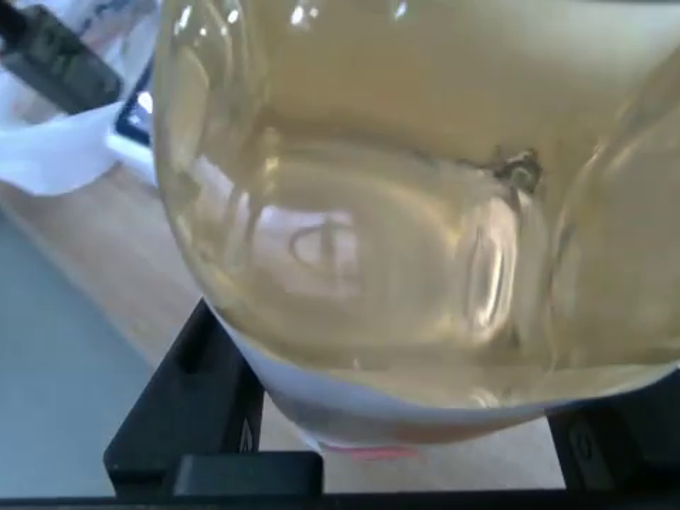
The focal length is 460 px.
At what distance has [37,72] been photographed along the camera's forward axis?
0.41 meters

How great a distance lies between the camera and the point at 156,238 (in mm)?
384

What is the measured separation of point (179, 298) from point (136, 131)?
134mm

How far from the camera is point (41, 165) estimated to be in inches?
16.04

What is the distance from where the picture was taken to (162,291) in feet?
1.17

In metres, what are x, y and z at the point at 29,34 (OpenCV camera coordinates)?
(-0.270, -0.192, 0.405)

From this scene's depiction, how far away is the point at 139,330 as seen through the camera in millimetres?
348

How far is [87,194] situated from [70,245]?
55mm

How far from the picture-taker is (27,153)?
39.4cm

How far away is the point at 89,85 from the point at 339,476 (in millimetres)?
432

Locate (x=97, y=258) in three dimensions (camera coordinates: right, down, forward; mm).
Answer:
(-206, 3, 397)

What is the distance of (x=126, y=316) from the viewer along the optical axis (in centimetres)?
35.7

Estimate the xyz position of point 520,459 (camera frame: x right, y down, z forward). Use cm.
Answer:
(9.5, 10.7, 24.0)

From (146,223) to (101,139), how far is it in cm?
9.0

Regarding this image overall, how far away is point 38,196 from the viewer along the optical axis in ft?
1.52

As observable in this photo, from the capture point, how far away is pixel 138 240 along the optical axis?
1.281 ft
